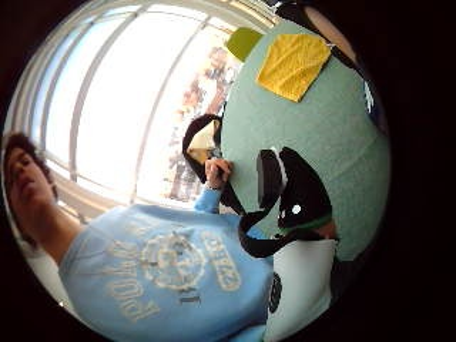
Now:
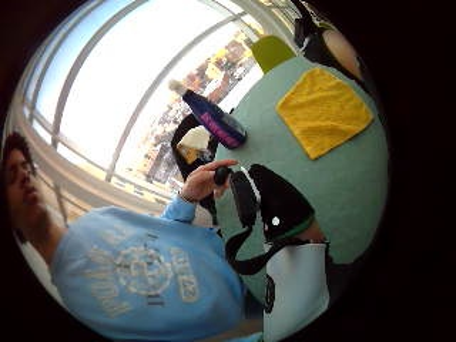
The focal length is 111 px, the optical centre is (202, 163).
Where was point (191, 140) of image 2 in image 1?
[199, 143]
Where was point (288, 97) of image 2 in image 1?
[263, 69]
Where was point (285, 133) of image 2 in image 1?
[269, 97]
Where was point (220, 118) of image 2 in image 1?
moved
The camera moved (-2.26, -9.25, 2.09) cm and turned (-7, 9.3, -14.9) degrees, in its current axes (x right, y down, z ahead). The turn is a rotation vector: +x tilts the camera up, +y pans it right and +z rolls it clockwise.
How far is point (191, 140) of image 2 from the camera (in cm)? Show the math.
Same point in image 1: (199, 143)
Lens distortion: small
Corrected for the turn = (199, 143) rotated by (7, -9.3, 14.9) degrees = (188, 126)
Shift in y = 126 - 140 = -14 px
Pixels from centre = 126 - 163 = -37 px
Depth = (focal length × move down - pixels from centre × move ahead) / shift = (111 × (-9.25) - (-37) × 2.09) / (-14) = (-1026.75 - (-77.33)) / (-14) = -949.42 / (-14) = 67.8 cm
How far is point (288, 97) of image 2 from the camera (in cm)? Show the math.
Same point in image 1: (263, 69)
Lens distortion: too large to triangulate
Estimated depth ≈ 25.5 cm
